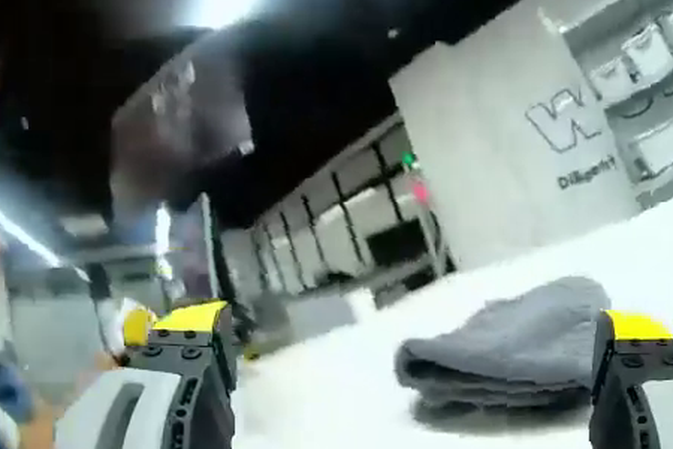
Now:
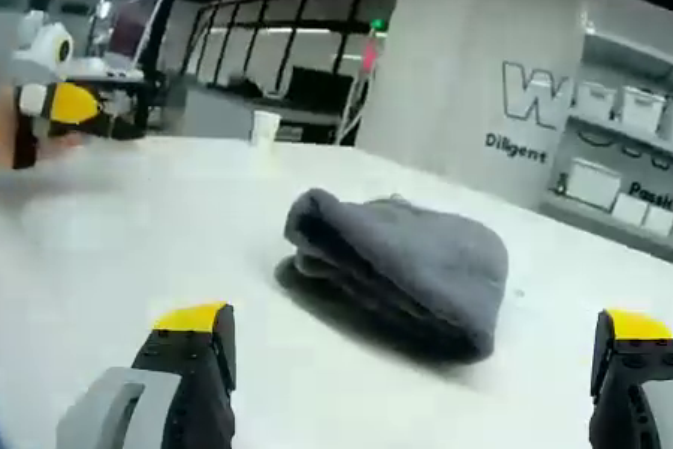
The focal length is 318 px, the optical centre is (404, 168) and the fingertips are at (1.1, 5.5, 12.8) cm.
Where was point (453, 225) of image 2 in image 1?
[540, 295]
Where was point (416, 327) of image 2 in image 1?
[537, 397]
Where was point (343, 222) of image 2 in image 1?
[432, 355]
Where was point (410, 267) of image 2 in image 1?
[505, 356]
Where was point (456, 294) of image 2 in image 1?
[551, 354]
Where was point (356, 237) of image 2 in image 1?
[450, 358]
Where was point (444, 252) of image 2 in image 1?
[536, 324]
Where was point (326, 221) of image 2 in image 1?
[423, 359]
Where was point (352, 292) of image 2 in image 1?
[472, 399]
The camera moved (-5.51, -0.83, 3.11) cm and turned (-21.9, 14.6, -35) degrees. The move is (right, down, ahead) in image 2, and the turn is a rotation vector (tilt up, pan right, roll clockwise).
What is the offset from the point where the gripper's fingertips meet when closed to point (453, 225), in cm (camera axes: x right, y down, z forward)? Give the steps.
Match in image 1: (540, 295)
Lens distortion: significant, but it mostly cancels in the depth
Corrected for the turn = (540, 295) rotated by (21.9, -14.6, 35) degrees = (398, 195)
Parallax in x = 398 − 453 = -55 px
Pixels from centre = 398 − 404 = -6 px
Depth = (focal length × move right − pixels from centre × move ahead) ÷ parallax = (318 × (-5.51) − (-6) × 3.11) ÷ (-55) = (-1752.18 − (-18.66)) ÷ (-55) = -1733.52 ÷ (-55) = 31.5 cm
Right of the camera ≈ 5.0 cm
Down from the camera ≈ 5.7 cm
Offset = (right, down, depth) − fingertips = (5.0, 5.7, 31.5) − (1.1, 5.5, 12.8) = (3.9, 0.2, 18.7) cm
If I closed now, would that point be between the fingertips? no
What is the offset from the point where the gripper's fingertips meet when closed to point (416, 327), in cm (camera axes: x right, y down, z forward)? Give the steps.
Match in image 1: (537, 397)
Lens distortion: too large to triangulate
Estimated depth ≈ 20.6 cm
Right of the camera ≈ 0.9 cm
Down from the camera ≈ 11.3 cm
Offset = (right, down, depth) − fingertips = (0.9, 11.3, 20.6) − (1.1, 5.5, 12.8) = (-0.2, 5.8, 7.8) cm
If I closed now, would that point be between the fingertips? no
